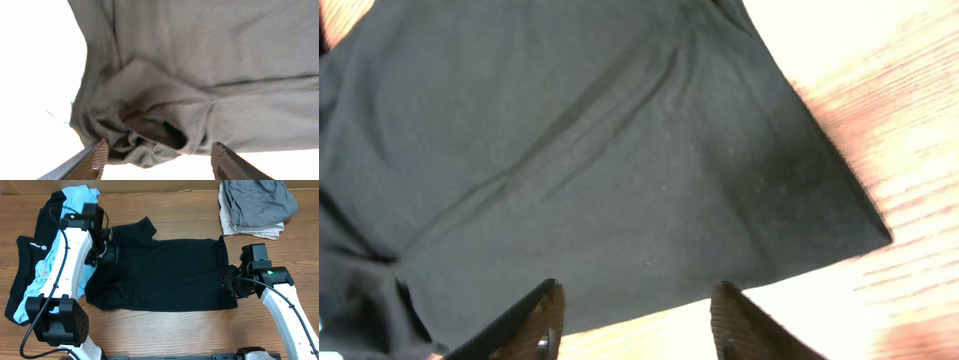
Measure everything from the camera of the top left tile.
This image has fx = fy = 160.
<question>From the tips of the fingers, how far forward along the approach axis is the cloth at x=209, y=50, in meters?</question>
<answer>0.146 m</answer>
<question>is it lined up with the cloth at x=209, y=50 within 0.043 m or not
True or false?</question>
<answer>false</answer>
